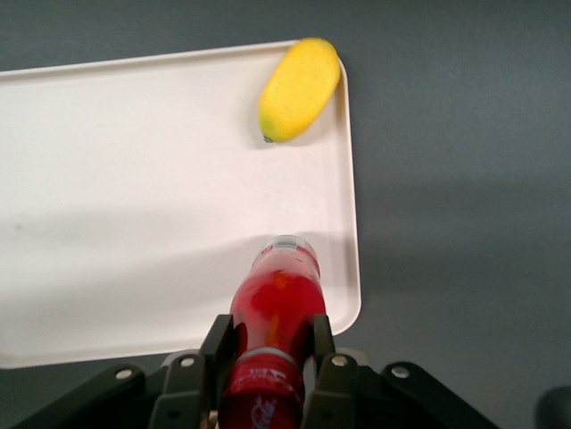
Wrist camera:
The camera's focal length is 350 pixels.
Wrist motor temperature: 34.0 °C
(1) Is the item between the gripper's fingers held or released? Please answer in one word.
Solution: Held
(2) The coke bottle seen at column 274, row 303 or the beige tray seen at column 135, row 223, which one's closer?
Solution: The coke bottle
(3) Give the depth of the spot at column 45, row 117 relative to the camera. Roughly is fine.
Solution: Approximately 12 inches
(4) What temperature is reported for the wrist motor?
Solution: 34.0 °C
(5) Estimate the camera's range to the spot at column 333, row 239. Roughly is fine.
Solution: Approximately 13 inches
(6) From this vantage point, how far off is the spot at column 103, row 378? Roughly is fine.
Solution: Approximately 4 inches
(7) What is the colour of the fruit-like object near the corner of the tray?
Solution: Yellow with a greenish tip
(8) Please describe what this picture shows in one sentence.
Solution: A black gripper holds a red bottle over the edge of a pale tray, on which a yellow, mango-like object rests near a corner, all on a dark grey surface.
